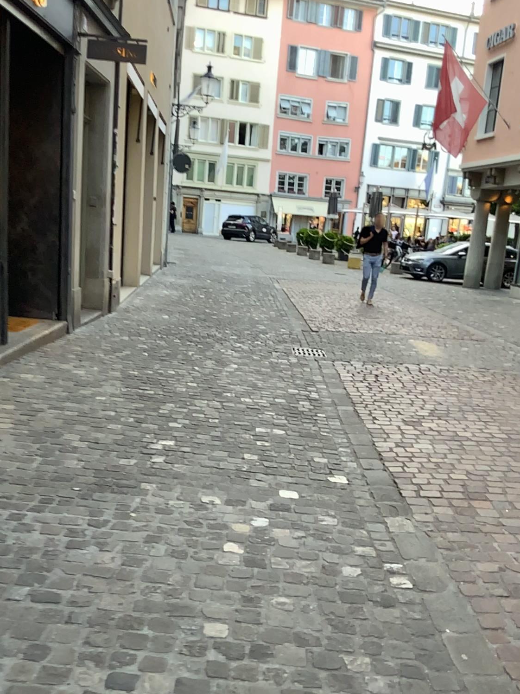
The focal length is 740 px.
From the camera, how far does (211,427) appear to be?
184 inches

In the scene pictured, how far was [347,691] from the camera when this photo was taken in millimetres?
2127

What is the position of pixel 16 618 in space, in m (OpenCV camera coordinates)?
(-0.76, 0.85, 2.31)

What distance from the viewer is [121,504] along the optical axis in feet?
10.9

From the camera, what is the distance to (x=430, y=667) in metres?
2.29

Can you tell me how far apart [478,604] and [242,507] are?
3.85 ft

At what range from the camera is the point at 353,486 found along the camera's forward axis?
3.87 m

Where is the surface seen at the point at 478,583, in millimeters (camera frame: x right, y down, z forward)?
(866, 937, 2872)

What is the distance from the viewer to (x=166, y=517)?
127 inches

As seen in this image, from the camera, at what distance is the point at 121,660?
2156mm

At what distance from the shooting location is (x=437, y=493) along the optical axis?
3.83m

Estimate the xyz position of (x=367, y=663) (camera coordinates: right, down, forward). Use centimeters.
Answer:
(34, 99, 228)

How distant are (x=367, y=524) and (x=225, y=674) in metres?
1.38

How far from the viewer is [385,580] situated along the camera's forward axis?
2.85 m
